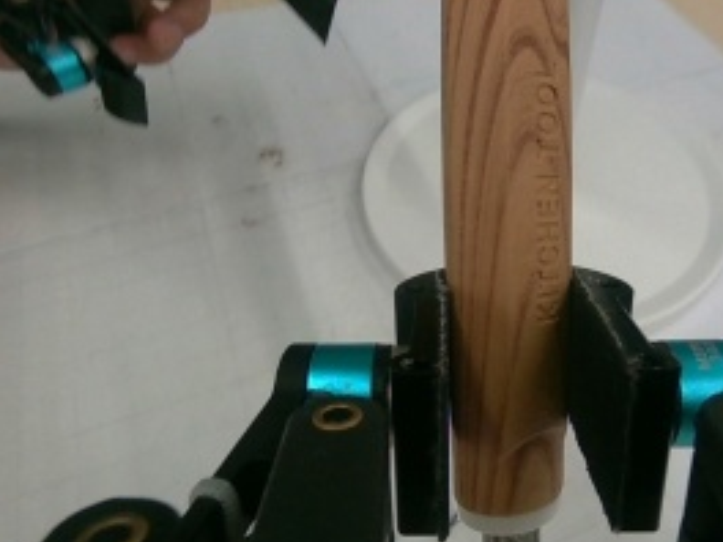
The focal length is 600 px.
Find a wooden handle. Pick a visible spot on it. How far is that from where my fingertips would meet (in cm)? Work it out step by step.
Where the fingertips would meet: pixel (492, 332), depth ≈ 11.2 cm
Wooden handle: pixel (505, 4), depth ≈ 8.5 cm
Ahead = object depth - fingertip depth = 8.5 - 11.2 = -2.7 cm
Right of the fingertips ≈ 0.0 cm
Down from the fingertips ≈ -4.9 cm
Distance = √(ahead² + right² + down²) = √((-2.7)² + 0.0² + (-4.9)²) = 5.6 cm
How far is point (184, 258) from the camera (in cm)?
31.6
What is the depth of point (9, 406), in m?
0.265
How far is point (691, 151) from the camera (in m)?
0.357
